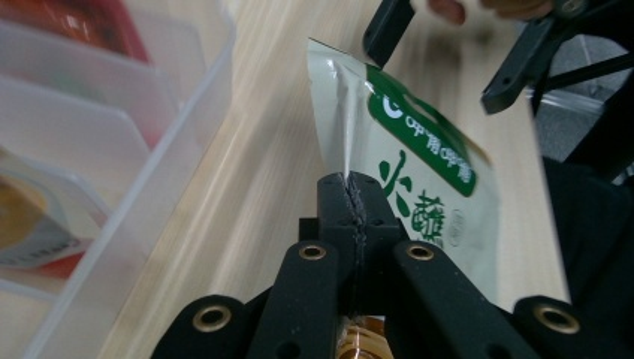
Estimate the camera's range to the pouch near (417, 180). Answer in m. Return JSON. Answer: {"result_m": 0.123}
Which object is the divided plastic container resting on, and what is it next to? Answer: The container is on the wood-grain tabletop, to the left of the green and white packet.
Quick one: how much further out is the spot at pixel (583, 54) than the spot at pixel (50, 183)? Answer in m. Return JSON. Answer: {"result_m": 1.237}
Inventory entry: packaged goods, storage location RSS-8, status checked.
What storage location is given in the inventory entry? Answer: RSS-8
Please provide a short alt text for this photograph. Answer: A black gripper holds a green and white packet over a light wooden surface.
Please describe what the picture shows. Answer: The picture shows a close view of black gripper jaws at a green and white packet with Chinese lettering, with a clear divided container of packaged items on the left and part of a hand at the top right.
What distance separates the spot at pixel (257, 97) from the camera? Answer in m. Return JSON. Answer: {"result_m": 0.199}
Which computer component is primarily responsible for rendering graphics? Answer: The graphics processing unit (GPU)
